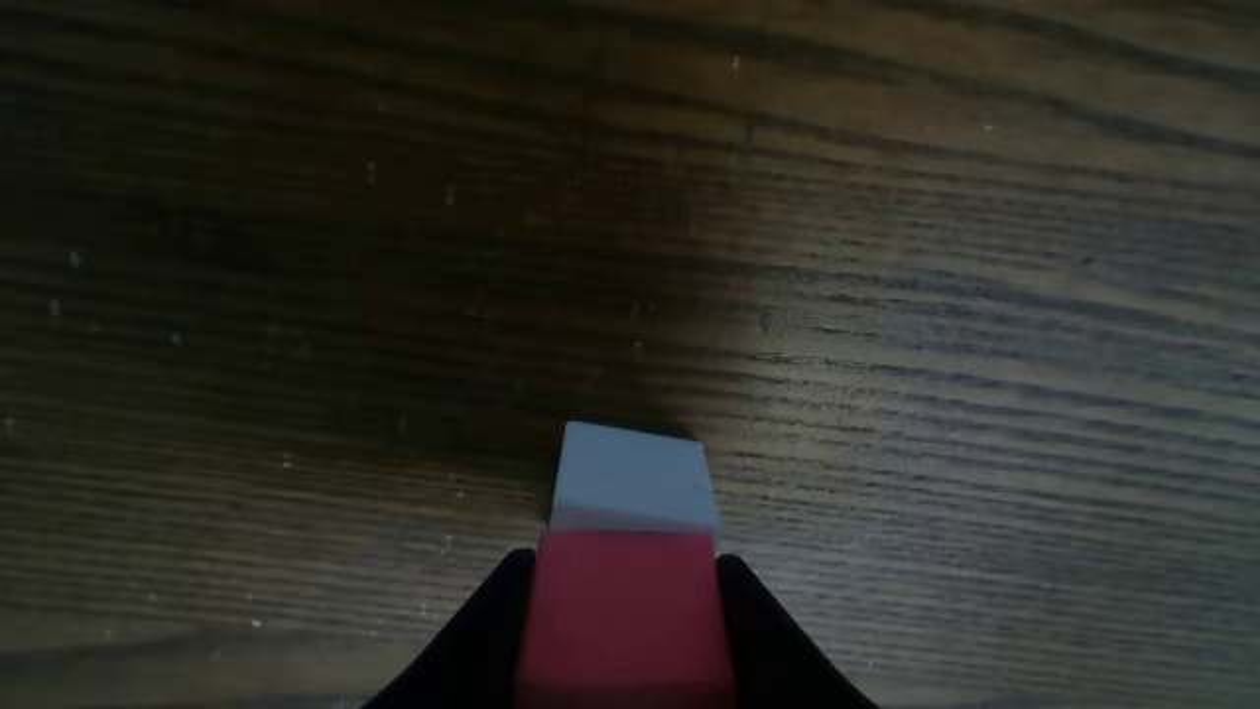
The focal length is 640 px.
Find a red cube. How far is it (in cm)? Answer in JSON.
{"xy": [623, 643], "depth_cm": 7.1}
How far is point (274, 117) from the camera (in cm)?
10.0
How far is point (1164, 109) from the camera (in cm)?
10.0
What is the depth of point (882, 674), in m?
0.14
